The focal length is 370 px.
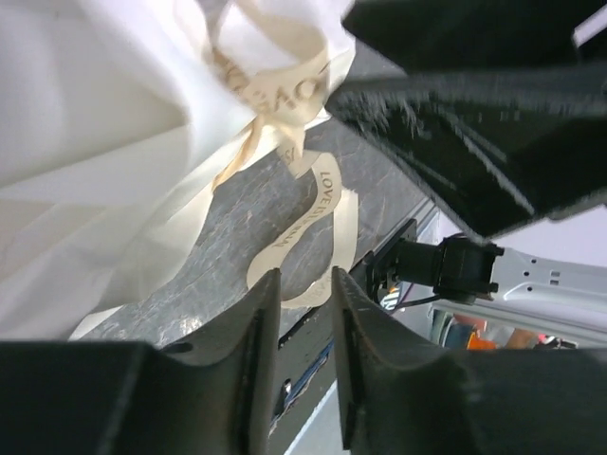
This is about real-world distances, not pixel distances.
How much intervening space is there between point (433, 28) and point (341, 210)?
0.255 meters

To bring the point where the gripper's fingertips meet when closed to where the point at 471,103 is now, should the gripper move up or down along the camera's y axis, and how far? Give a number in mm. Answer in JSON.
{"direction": "up", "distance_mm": 57}

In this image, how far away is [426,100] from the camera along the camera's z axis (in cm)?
11.6

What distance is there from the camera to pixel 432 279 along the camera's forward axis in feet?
1.717

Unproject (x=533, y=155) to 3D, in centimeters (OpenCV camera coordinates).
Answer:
(7.7, -2.5, 12.6)

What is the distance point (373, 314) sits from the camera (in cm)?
9.5

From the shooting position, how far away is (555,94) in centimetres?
10.4

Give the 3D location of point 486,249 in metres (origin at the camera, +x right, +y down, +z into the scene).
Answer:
(0.232, 0.027, 0.483)

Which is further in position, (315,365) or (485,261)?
(485,261)

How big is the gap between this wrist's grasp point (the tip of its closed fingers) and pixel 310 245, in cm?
20.8

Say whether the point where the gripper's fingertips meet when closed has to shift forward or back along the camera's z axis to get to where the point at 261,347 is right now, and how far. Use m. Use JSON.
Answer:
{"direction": "back", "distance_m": 0.059}

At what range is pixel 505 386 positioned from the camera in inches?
1.24

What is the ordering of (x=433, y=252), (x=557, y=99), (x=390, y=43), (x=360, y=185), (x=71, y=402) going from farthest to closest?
(x=433, y=252), (x=360, y=185), (x=390, y=43), (x=557, y=99), (x=71, y=402)

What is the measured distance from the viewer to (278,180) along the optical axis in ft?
0.978

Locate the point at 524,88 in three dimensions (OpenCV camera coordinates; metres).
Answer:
(0.063, -0.041, 0.108)

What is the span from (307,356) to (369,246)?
17.5cm

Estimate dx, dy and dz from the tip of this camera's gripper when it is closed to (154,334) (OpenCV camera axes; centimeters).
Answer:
(-8.8, 4.2, 6.5)

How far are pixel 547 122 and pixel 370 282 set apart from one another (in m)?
0.395

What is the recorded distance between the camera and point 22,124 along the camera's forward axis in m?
0.142

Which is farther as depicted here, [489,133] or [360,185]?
[360,185]

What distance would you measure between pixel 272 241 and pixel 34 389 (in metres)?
0.272

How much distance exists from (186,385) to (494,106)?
114 millimetres

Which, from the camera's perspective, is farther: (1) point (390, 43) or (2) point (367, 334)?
(1) point (390, 43)

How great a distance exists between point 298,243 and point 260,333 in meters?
0.247

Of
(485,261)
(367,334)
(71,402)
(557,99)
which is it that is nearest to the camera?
(71,402)

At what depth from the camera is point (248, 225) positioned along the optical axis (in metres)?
0.275

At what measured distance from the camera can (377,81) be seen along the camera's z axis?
12.0 cm
